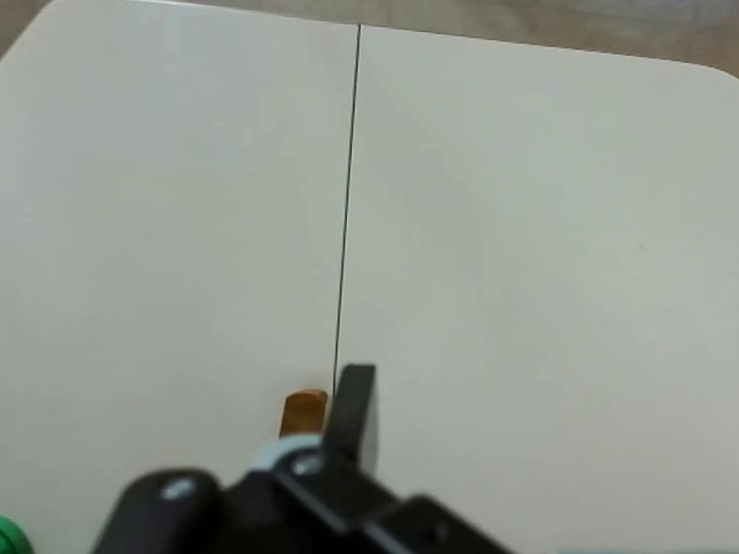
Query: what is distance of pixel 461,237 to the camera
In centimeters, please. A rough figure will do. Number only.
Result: 47
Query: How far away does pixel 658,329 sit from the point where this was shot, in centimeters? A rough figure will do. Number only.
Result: 44
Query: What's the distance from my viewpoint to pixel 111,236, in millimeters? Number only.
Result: 572
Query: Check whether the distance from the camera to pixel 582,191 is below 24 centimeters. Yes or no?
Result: No
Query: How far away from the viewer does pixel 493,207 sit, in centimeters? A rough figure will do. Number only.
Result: 46
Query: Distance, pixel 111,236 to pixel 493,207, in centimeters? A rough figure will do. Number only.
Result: 29
